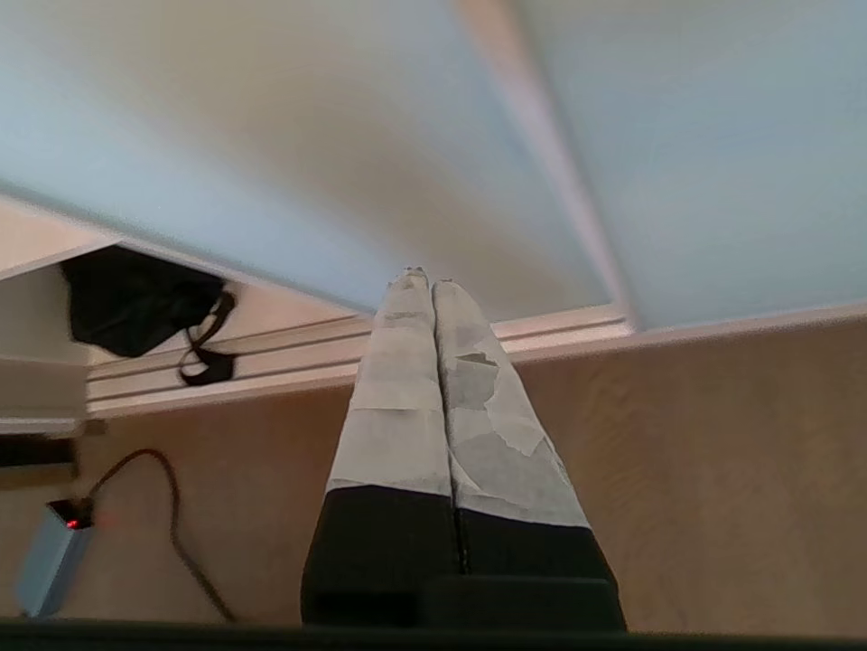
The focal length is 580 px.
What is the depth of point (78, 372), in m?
1.192
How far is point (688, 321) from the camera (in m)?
0.741
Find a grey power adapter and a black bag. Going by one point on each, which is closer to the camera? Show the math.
Grey power adapter: at (68, 521), depth: about 122.2 cm
Black bag: at (140, 297), depth: about 108.5 cm
Compare the depths: 108.5 < 122.2
Closer: black bag
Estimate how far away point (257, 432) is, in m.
1.104
